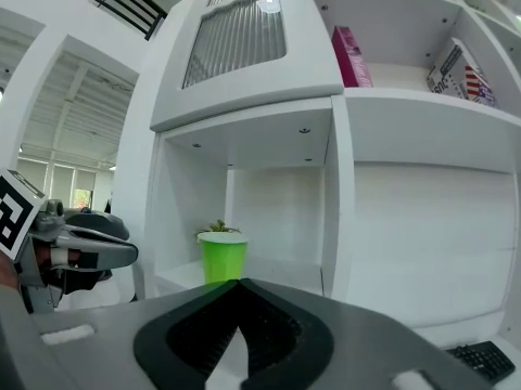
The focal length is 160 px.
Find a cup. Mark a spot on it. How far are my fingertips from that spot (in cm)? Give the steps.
Where the fingertips would meet: at (234, 279), depth: about 10.7 cm
Cup: at (223, 256), depth: about 19.7 cm
Forward = object depth - fingertip depth = 19.7 - 10.7 = 9.0 cm
Right of the fingertips: about -1.9 cm
Down from the fingertips: about 1.4 cm
Distance = sqrt(forward^2 + right^2 + down^2) = sqrt(9.0^2 + (-1.9)^2 + 1.4^2) = 9.3 cm
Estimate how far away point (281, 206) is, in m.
0.47
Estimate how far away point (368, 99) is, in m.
0.14
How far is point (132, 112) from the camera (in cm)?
97.8
